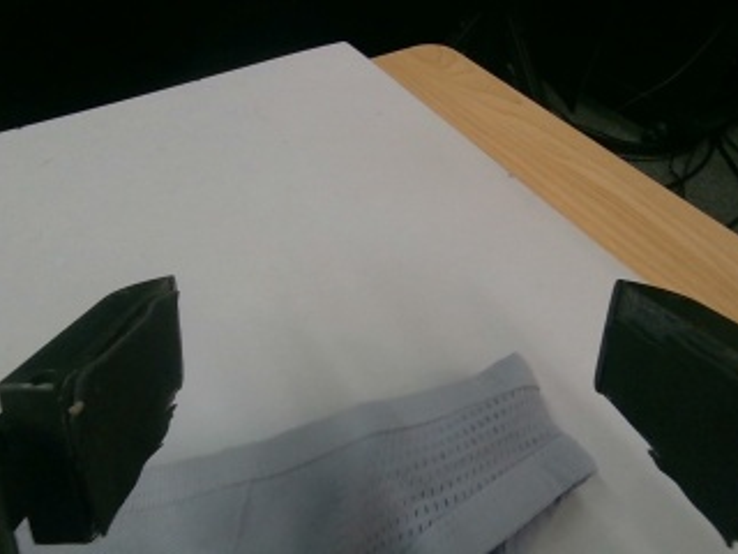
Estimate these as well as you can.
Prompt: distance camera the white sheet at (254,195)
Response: 11.1in

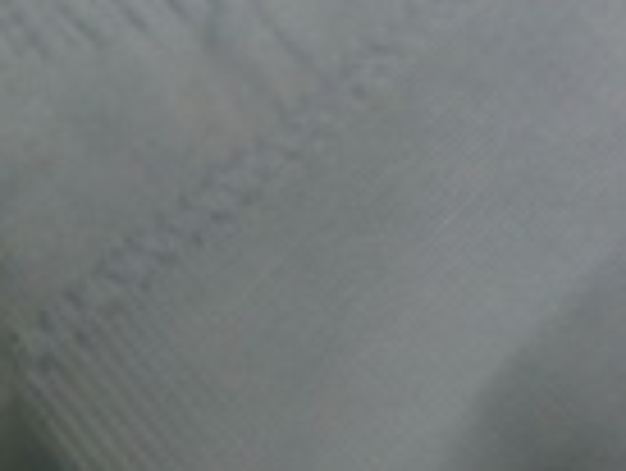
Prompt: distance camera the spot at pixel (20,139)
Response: 4.0in

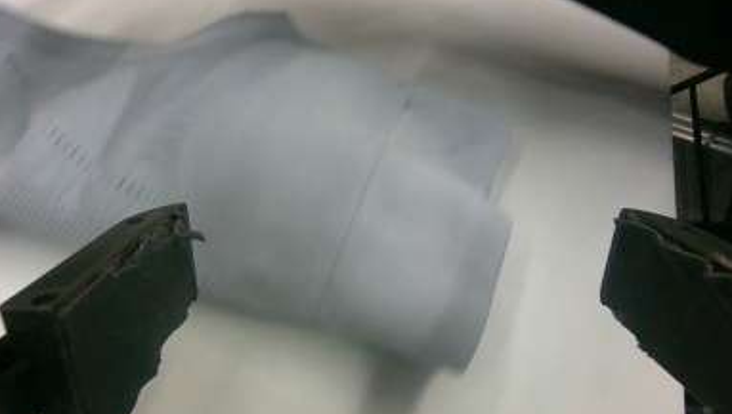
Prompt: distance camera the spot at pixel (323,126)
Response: 6.7in

